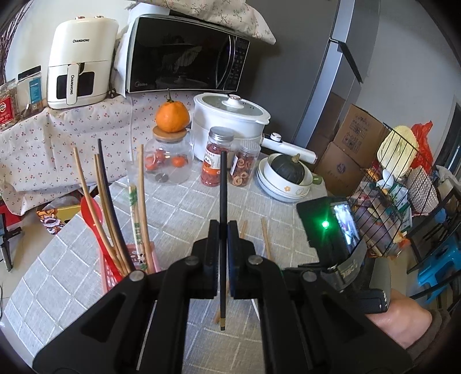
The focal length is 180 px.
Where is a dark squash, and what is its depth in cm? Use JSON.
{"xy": [285, 173], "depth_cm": 43.6}
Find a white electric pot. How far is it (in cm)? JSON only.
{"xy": [230, 120], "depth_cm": 42.5}
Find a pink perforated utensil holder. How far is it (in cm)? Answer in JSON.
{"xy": [105, 272], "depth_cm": 15.6}
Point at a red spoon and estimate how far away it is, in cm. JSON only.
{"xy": [88, 214], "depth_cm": 15.4}
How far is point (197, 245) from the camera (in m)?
0.092
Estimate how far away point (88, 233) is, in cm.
26.7
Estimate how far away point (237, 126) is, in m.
0.435
